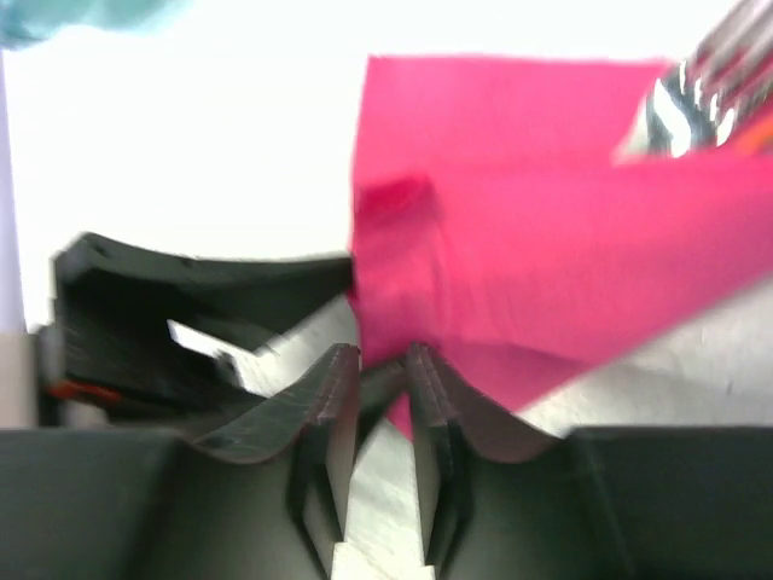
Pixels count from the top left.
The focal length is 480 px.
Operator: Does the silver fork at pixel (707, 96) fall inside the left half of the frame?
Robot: no
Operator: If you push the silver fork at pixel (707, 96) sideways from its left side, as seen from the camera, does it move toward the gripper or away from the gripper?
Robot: away from the gripper
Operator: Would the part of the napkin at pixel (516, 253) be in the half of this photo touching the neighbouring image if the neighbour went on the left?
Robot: no
